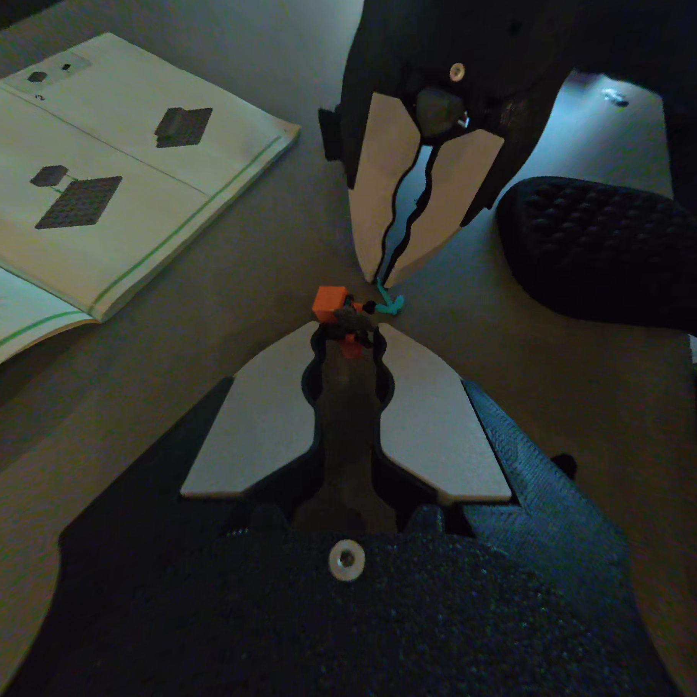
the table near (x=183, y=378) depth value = 15.8 centimeters
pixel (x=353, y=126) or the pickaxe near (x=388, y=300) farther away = The pickaxe near (x=388, y=300)
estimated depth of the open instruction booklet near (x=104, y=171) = 19.5 centimeters
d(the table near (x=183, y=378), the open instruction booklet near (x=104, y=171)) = 14.9 centimeters
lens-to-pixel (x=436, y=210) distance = 15.9 centimeters
